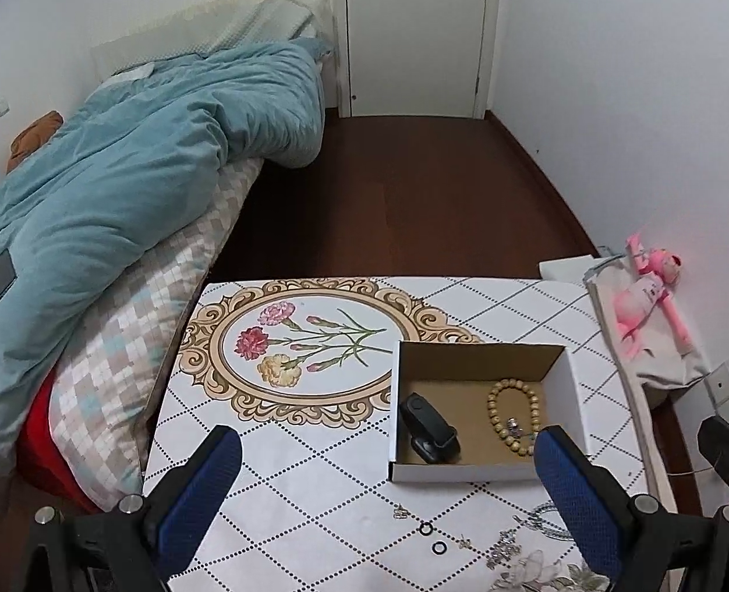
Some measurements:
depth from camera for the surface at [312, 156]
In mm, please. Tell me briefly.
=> Somewhere near 1230 mm.
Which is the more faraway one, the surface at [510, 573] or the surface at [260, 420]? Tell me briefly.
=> The farther one is the surface at [260, 420].
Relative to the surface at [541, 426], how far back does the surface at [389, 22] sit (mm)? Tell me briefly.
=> 1268 mm more distance.
